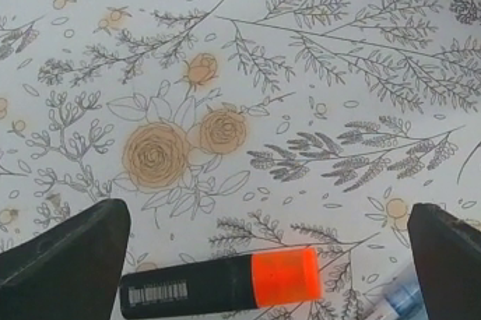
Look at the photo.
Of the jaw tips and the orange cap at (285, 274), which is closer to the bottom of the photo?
the orange cap at (285, 274)
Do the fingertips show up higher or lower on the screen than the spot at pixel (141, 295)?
higher
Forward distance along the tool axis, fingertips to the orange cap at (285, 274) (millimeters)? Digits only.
44
